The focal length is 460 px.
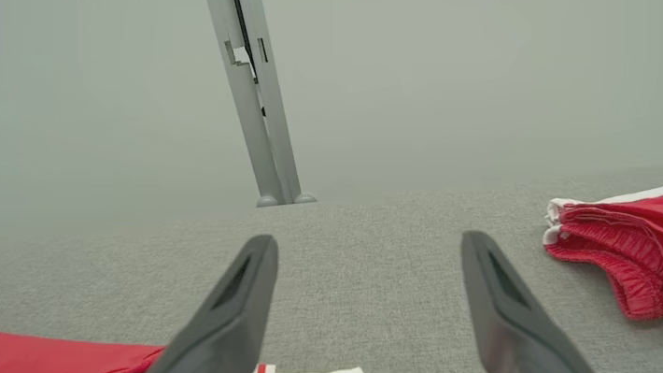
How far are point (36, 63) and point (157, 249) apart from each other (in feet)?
1.713

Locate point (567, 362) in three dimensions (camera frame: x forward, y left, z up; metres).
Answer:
(0.070, -0.038, -0.028)

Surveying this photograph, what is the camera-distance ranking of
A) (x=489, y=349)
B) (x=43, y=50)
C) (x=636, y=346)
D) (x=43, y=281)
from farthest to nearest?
(x=43, y=50) > (x=43, y=281) > (x=636, y=346) > (x=489, y=349)

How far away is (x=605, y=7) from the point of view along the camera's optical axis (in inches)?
26.21

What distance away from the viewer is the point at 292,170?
2.647 feet

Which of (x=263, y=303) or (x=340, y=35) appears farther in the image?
(x=340, y=35)

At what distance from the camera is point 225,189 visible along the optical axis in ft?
2.755

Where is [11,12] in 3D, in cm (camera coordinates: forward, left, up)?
(73.5, 49.6, 27.0)

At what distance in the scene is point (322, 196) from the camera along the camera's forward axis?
82.0 cm

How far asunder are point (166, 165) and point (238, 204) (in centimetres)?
14.1

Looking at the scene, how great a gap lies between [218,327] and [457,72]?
0.702 metres

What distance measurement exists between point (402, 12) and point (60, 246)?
1.774 feet

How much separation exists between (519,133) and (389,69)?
23.9 cm

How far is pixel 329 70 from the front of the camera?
2.396 ft

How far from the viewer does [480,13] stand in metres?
0.681

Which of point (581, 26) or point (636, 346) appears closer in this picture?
point (636, 346)

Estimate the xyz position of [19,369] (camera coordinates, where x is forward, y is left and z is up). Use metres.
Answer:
(0.250, 0.171, -0.100)

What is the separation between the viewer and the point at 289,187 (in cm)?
82.3

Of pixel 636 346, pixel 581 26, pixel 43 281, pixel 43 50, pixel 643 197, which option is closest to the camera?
pixel 636 346

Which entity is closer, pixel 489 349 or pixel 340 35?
pixel 489 349

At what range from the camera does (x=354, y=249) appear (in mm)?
377

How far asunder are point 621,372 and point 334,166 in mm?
599

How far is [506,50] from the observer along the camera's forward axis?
2.296 feet
